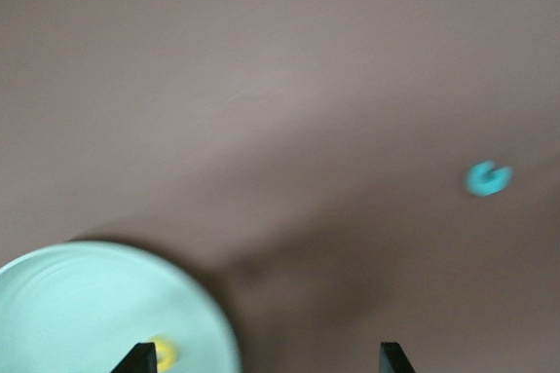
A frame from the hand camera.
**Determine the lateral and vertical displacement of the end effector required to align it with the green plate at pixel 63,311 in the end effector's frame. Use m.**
left 0.160 and down 0.024

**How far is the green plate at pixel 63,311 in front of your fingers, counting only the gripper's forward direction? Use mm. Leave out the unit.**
112

